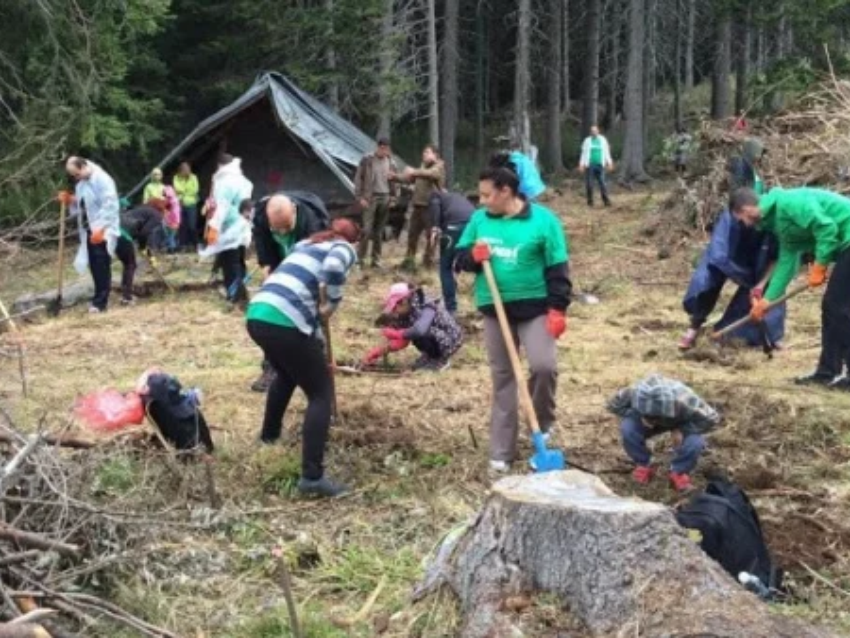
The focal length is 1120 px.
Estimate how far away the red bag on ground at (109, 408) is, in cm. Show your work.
Edges: (76, 419), (142, 402)
Physical span ~ 34.7 cm
Span in pixels = sqrt((142 - 76)**2 + (419 - 402)**2) = 68 px
Distance from the camera = focal length * physical span / span in pixels = 1120 * 34.7 / 68 = 571.5 cm
